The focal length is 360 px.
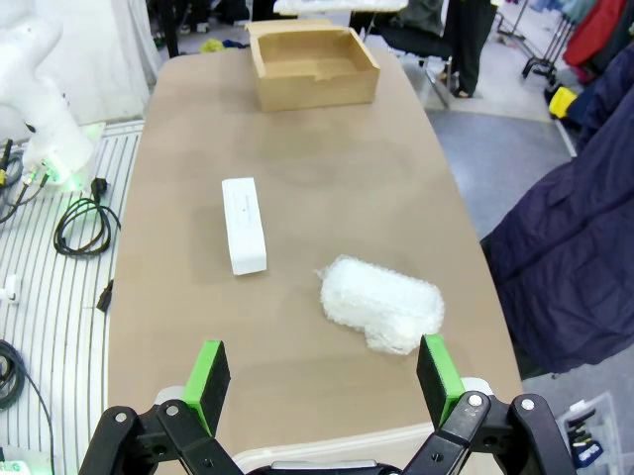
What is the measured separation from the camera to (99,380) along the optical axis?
20.94 inches

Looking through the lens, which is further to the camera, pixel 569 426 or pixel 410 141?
pixel 569 426

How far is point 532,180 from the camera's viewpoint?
1.942 m

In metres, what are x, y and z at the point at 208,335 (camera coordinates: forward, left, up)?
(0.467, 0.148, -0.122)

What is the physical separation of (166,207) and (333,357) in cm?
35.9

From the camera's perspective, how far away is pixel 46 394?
501 millimetres

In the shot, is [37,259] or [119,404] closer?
[119,404]

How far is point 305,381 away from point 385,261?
216 mm

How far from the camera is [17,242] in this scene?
645mm

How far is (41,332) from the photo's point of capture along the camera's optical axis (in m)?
0.557

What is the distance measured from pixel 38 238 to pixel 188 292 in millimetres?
492

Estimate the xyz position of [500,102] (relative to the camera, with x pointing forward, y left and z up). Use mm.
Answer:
(2337, -1381, 1088)

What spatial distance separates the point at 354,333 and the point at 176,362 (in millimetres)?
245

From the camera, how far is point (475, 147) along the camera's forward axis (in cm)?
201.9

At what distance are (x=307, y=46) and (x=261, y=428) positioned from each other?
785 mm

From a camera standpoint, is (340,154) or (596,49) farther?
(596,49)

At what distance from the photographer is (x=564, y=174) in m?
0.525

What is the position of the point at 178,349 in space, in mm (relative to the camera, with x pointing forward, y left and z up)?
(453, 188, -140)

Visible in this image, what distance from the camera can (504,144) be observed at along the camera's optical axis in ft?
6.802

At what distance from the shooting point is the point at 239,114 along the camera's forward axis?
68.4cm

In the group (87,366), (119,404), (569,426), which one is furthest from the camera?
(569,426)

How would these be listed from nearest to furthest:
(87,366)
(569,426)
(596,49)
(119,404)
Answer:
1. (119,404)
2. (87,366)
3. (569,426)
4. (596,49)

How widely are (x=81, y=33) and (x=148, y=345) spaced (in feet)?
5.590
